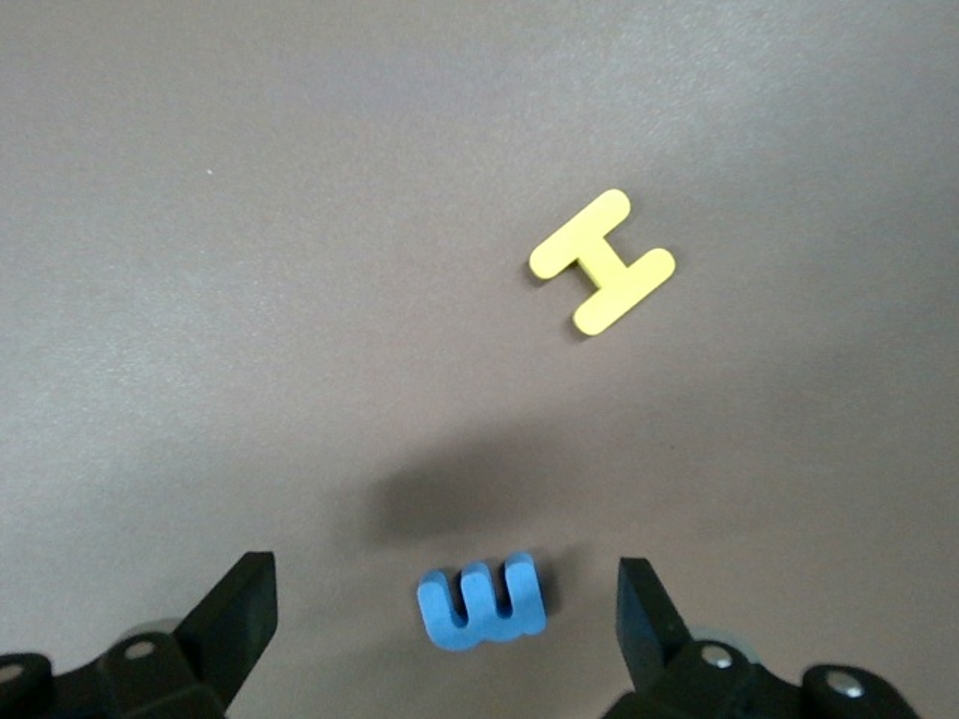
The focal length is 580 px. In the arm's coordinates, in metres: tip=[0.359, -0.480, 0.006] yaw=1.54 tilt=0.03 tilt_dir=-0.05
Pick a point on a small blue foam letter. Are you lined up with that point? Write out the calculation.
Small blue foam letter: at (490, 622)
Going straight down, the gripper lands at: (450, 562)
Gap right in the image ≈ 0.012 m
Gap up in the image ≈ -0.016 m
Image right, in the arm's axes = (cos(yaw), sin(yaw)) = (cos(1.54), sin(1.54)) = (0.031, 1.000)
Image up, in the arm's axes = (-sin(yaw), cos(yaw)) = (-1.000, 0.031)
Move = gap right · image right + gap up · image up = 0.012 · (0.031, 1.000) + (-0.016) · (-1.000, 0.031) = (0.016, 0.012) m
New position = tip + move = (0.359, -0.480) + (0.016, 0.012) = (0.375, -0.468) m
Distance to move = √(0.016² + 0.012²) = 0.02000 m
Lined up (within 0.02 m)? 0.02000 ≥ 0.02, so no
